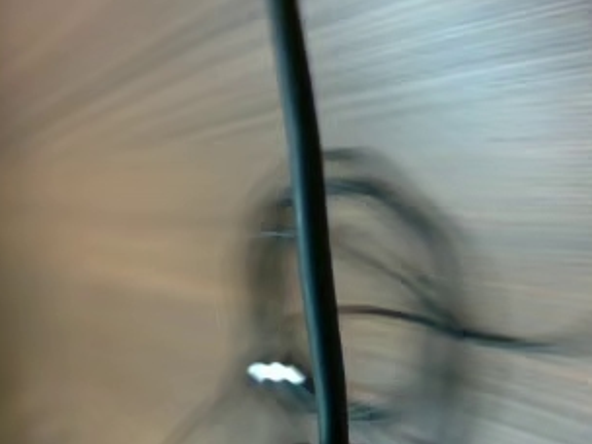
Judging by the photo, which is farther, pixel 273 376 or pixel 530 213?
pixel 273 376

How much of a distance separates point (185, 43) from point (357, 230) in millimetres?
154

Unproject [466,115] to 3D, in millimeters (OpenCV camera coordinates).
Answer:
(59, -36, 215)

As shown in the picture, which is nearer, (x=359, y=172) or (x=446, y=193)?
(x=446, y=193)

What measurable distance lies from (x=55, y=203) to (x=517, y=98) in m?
0.457

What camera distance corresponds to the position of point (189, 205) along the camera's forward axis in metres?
0.375

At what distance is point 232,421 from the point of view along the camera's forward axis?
0.384 metres

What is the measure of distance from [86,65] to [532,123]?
35.1cm

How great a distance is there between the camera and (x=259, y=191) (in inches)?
12.51

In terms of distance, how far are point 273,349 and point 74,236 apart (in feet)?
0.901

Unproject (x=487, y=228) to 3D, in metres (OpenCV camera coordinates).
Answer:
(0.067, 0.002, 0.216)

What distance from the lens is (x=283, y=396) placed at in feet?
1.099

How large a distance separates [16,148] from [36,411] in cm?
32.8

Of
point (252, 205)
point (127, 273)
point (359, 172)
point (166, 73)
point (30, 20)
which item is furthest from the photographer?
point (30, 20)

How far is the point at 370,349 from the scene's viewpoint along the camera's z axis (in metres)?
0.273

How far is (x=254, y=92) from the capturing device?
1.009 feet

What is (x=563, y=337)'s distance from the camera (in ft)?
0.655

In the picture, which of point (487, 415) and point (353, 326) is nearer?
point (487, 415)

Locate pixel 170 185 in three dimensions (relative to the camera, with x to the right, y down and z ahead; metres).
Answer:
(-0.076, -0.022, 0.391)

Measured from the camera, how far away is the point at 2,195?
2.261 ft

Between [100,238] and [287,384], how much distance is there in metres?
0.231

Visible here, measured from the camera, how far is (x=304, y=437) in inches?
12.88

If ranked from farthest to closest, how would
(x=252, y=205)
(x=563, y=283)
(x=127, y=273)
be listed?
(x=127, y=273)
(x=252, y=205)
(x=563, y=283)
